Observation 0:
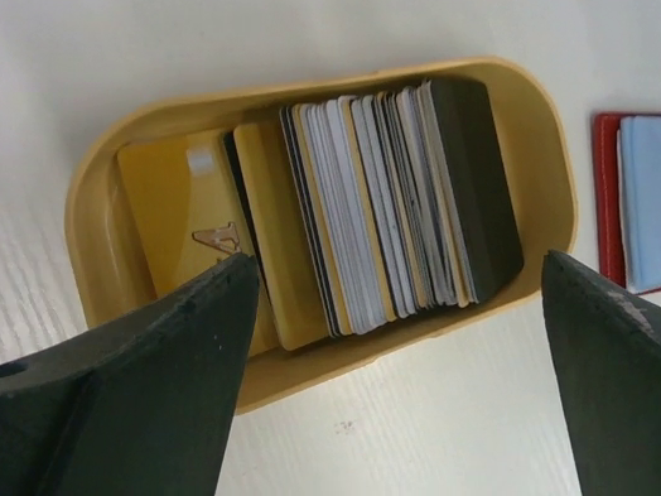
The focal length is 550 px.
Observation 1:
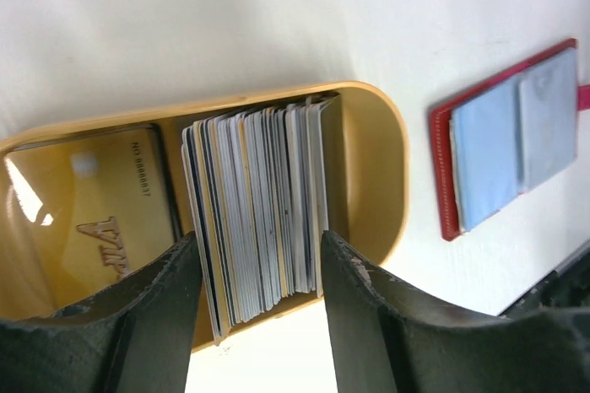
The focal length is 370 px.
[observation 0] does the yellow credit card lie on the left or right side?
left
